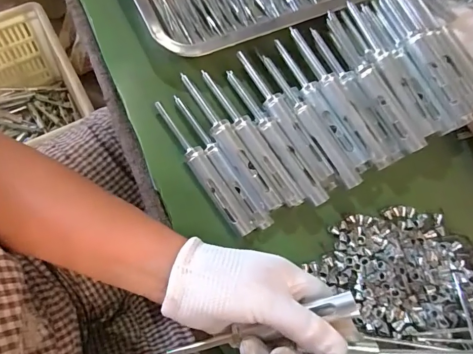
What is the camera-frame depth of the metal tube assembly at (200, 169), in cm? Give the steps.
Edges: (155, 102), (255, 230)
Real size parallel to the image plane ≈ 14.7 cm
Size in the image = √((255 - 155)² + (230 - 102)²) = 162 px
Focal length ≈ 370 px
Distance from the camera = focal length × real size / size in the image = 370 × 14.7 / 162 = 33.6 cm
